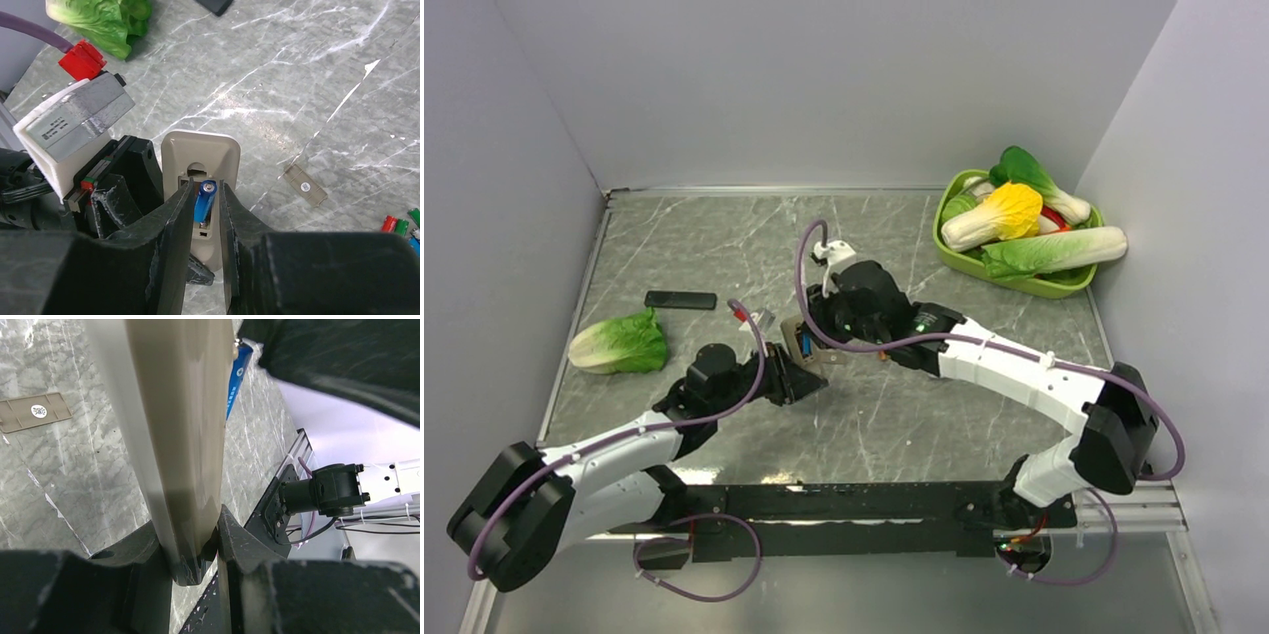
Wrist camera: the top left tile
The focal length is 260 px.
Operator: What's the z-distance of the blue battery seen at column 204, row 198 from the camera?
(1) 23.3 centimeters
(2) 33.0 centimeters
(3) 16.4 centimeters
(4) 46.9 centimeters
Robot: (3) 16.4 centimeters
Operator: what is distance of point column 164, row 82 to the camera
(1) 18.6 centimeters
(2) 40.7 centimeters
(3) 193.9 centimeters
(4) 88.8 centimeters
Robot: (2) 40.7 centimeters
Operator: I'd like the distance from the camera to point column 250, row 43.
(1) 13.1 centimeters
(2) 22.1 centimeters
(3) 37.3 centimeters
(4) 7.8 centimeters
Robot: (3) 37.3 centimeters
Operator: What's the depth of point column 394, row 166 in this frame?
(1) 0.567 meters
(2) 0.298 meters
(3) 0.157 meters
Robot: (2) 0.298 meters
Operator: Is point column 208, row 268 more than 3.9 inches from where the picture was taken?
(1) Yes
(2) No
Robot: (1) Yes
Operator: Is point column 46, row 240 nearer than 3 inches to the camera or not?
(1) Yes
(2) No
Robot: (1) Yes
